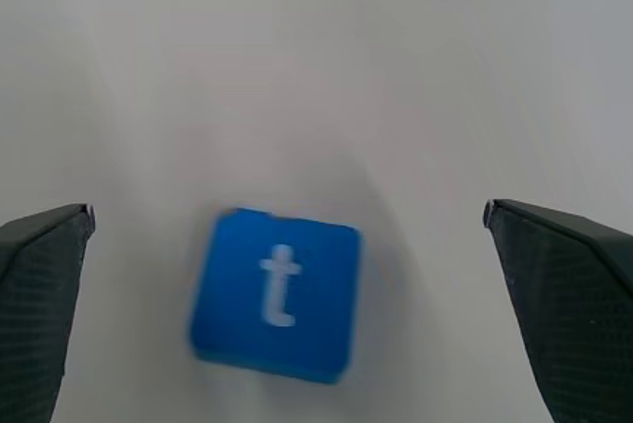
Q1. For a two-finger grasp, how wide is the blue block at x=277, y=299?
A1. 3.4 centimetres

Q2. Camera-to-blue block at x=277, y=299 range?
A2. 12.5 centimetres

